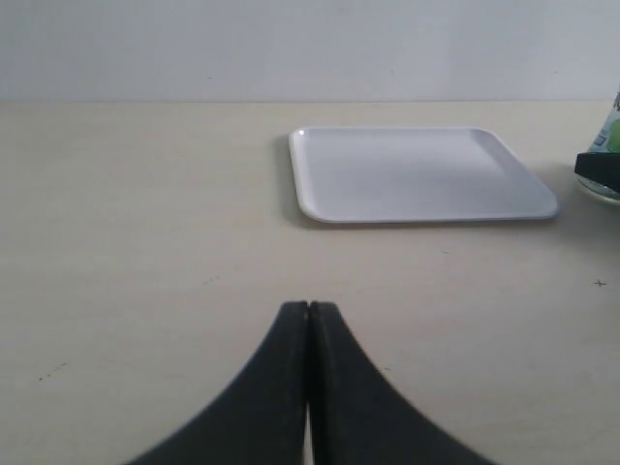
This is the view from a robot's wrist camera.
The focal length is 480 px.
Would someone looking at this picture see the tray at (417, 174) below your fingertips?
No.
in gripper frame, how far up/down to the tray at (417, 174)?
Shift 0.073 meters down.
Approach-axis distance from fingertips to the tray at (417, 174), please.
The tray at (417, 174) is 0.397 meters ahead.
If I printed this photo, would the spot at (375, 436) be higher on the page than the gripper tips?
No.
